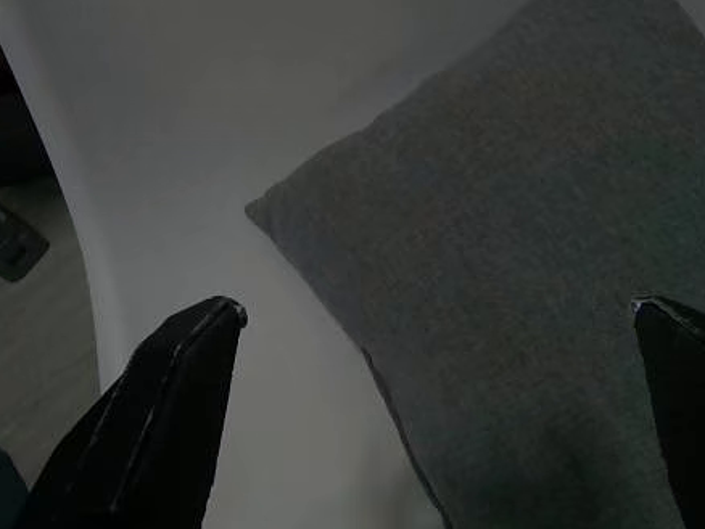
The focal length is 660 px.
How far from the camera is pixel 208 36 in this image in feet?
1.224

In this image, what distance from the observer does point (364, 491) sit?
15.21 inches

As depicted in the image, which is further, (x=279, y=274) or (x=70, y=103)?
(x=279, y=274)

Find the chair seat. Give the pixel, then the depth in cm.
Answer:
(195,106), 39.7 cm

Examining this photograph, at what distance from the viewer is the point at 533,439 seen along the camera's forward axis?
0.913ft

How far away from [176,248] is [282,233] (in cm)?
7.2

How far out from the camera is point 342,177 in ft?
1.261

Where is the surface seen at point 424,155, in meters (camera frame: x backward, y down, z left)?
(-0.346, -0.058, -0.038)

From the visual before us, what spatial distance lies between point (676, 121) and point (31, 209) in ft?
3.277

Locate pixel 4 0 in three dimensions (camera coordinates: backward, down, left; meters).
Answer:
(-0.325, -0.127, 0.167)

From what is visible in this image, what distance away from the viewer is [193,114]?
15.74 inches

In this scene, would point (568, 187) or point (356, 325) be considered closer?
point (568, 187)

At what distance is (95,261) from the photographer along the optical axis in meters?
0.426

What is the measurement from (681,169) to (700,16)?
15.3cm

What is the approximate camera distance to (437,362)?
319 millimetres

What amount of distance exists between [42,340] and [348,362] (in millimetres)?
712

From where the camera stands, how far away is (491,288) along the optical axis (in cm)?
30.0

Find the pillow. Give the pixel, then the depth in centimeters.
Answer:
[596,349], 26.7 centimeters

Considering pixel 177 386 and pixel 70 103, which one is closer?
pixel 177 386
